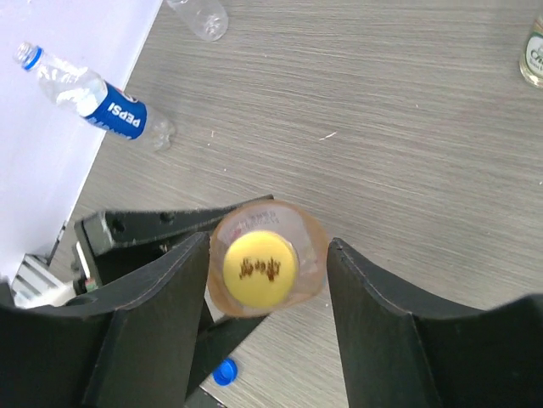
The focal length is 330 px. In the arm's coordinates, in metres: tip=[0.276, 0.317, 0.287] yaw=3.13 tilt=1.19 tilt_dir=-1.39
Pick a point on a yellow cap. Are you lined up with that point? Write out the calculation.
Yellow cap: pixel (260, 259)
Spot straight below the gripper: (266, 243)
Offset right in the image ≈ 0.005 m
Offset up in the image ≈ -0.009 m
Image right, in the arm's axes = (cos(yaw), sin(yaw)) = (cos(3.13), sin(3.13)) = (-1.000, 0.012)
Image up, in the arm's axes = (-sin(yaw), cos(yaw)) = (-0.012, -1.000)
Move = offset right × image right + offset up × image up = 0.005 × (-1.000, 0.012) + (-0.009) × (-0.012, -1.000) = (-0.005, 0.009) m
New position = tip + move = (0.276, 0.317) + (-0.005, 0.009) = (0.271, 0.326) m
Distance to move = √((-0.005)² + 0.009²) = 0.010 m
Lined up (within 0.02 m)? 0.010 < 0.02, so yes
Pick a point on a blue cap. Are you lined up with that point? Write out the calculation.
Blue cap: pixel (225, 374)
Spot straight below the gripper: (266, 243)
Offset right in the image ≈ -0.185 m
Offset up in the image ≈ -0.118 m
Image right, in the arm's axes = (cos(yaw), sin(yaw)) = (cos(3.13), sin(3.13)) = (-1.000, 0.012)
Image up, in the arm's axes = (-sin(yaw), cos(yaw)) = (-0.012, -1.000)
Move = offset right × image right + offset up × image up = -0.185 × (-1.000, 0.012) + (-0.118) × (-0.012, -1.000) = (0.186, 0.116) m
New position = tip + move = (0.276, 0.317) + (0.186, 0.116) = (0.462, 0.433) m
Distance to move = √(0.186² + 0.116²) = 0.219 m
Lined up (within 0.02 m)? 0.219 ≥ 0.02, so no
